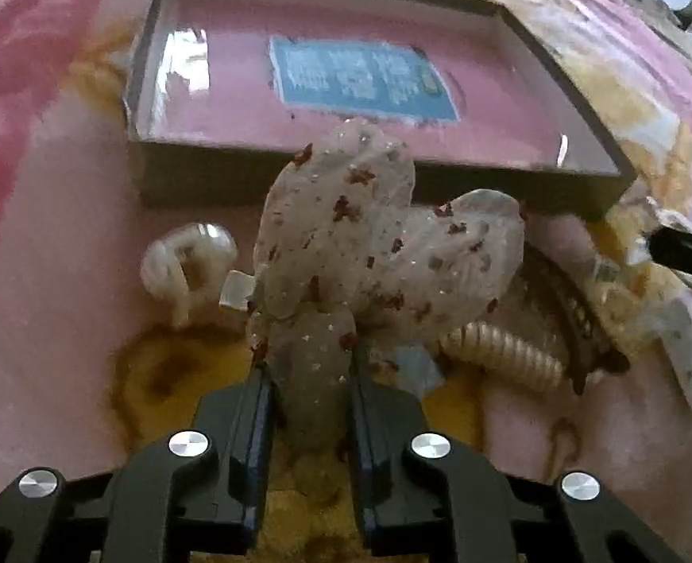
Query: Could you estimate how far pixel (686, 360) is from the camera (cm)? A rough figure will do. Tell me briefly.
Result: I'd estimate 24 cm.
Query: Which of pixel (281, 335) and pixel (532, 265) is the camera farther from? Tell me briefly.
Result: Pixel (532, 265) is further.
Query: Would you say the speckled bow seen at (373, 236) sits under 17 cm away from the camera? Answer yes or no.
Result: yes
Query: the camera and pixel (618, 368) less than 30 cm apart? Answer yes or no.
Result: yes
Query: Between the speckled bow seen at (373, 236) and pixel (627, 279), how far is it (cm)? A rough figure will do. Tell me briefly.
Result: They're about 24 cm apart.
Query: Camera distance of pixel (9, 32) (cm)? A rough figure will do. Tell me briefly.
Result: The camera is 26 cm from pixel (9, 32).
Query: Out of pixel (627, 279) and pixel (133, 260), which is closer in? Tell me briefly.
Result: Pretty sure it's pixel (133, 260).
